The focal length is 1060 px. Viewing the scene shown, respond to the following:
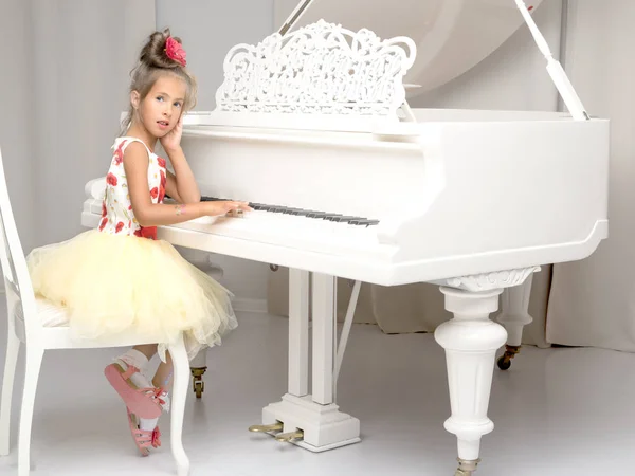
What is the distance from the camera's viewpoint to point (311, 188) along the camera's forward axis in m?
2.83

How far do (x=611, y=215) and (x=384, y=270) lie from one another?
7.56ft

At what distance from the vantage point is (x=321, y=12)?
344cm

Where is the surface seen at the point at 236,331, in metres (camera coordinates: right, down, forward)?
(-0.37, 0.43, 4.82)

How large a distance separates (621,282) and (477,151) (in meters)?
2.11

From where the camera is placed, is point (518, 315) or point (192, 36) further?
point (192, 36)

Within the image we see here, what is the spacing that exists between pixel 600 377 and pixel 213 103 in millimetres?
2286

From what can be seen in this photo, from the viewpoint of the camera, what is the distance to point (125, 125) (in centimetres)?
300

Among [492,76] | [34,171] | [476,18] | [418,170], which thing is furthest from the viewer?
[34,171]

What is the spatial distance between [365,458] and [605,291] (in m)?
1.83

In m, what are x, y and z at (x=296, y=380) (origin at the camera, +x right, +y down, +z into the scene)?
(-0.06, 0.42, 3.12)

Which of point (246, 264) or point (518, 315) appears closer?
point (518, 315)

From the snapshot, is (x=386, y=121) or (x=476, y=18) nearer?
(x=386, y=121)

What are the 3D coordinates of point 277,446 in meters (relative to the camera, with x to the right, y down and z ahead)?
(-0.12, 0.62, 3.13)

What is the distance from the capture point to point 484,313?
2637 millimetres

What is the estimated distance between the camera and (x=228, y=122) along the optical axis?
3.08 m

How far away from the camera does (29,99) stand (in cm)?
547

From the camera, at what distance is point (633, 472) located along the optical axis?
2982 millimetres

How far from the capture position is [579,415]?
3.52 metres

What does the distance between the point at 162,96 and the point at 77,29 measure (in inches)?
104

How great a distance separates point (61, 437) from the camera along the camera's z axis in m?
3.22

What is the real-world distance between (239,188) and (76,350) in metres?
1.63

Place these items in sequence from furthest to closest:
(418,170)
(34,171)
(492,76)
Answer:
(34,171)
(492,76)
(418,170)
